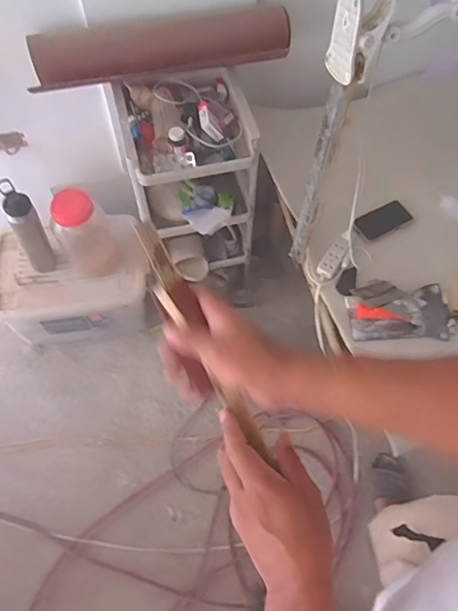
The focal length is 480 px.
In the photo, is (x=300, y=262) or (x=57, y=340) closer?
(x=300, y=262)

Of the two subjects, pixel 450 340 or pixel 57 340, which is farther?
pixel 57 340

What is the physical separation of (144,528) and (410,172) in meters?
1.24

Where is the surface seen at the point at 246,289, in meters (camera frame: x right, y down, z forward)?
(0.063, -0.057, 1.713)

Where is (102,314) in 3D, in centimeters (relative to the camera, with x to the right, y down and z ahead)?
(-40.3, 2.9, 153.0)

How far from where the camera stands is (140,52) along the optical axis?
3.840ft

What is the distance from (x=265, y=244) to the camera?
67.69 inches

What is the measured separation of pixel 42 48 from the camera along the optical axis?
3.611 feet

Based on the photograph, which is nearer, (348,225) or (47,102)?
(348,225)

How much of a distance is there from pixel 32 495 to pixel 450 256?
1.36 meters

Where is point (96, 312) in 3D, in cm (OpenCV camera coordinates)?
(-42.1, 2.2, 153.0)

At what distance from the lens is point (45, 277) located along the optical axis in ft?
4.89

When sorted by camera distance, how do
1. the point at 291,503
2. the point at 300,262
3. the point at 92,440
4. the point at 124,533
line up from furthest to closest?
the point at 92,440
the point at 124,533
the point at 300,262
the point at 291,503

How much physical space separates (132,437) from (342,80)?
3.881ft

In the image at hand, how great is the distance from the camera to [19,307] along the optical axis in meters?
1.45

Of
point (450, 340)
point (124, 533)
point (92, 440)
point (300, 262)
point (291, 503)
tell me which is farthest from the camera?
point (92, 440)

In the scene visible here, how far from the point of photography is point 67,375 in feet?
5.28

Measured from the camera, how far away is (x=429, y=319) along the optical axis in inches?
43.66

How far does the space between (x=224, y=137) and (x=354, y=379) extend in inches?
34.50

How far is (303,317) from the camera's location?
1656 mm

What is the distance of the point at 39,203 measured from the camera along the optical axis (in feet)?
5.01

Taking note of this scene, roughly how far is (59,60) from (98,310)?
28.25 inches

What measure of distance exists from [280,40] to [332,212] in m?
0.47
